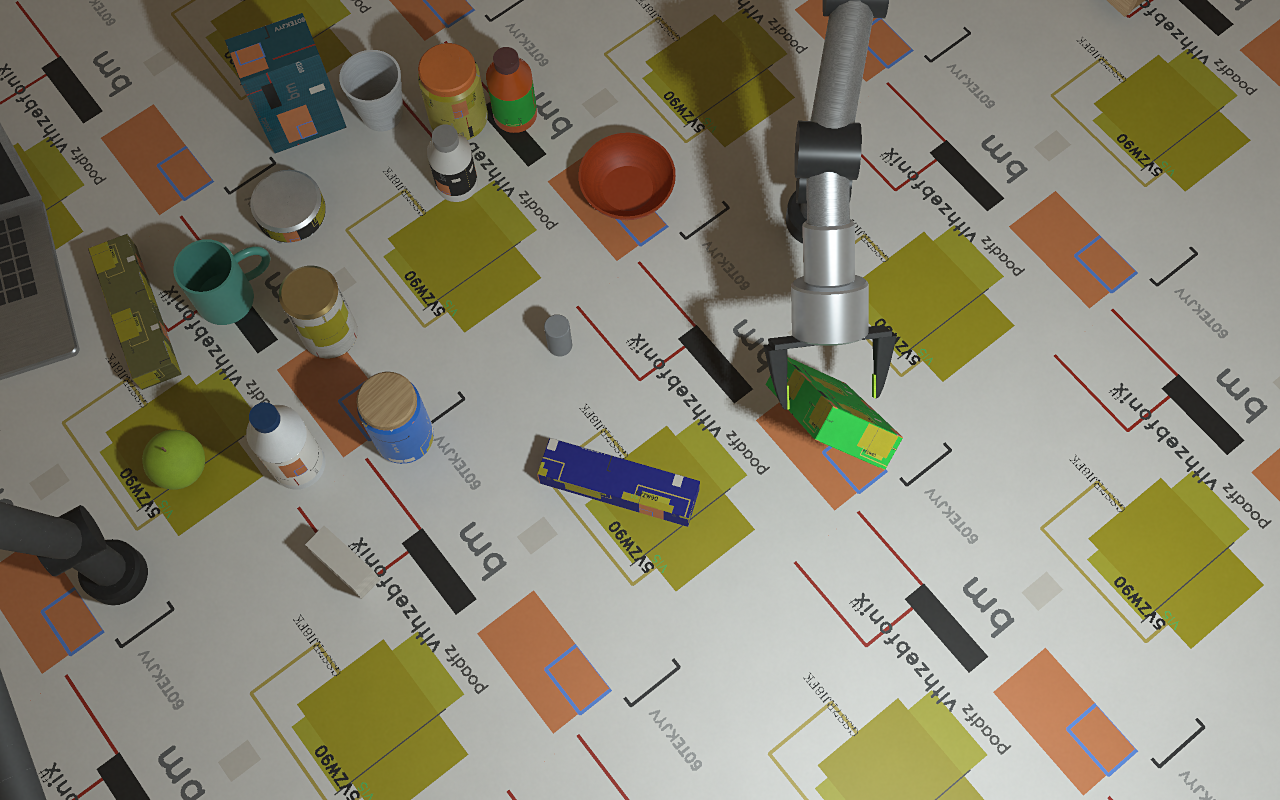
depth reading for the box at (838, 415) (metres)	1.44
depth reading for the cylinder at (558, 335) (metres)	1.69
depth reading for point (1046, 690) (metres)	1.60
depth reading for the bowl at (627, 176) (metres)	1.82
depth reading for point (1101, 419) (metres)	1.71
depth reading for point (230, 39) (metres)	1.71
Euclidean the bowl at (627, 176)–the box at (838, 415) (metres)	0.52
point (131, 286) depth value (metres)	1.74
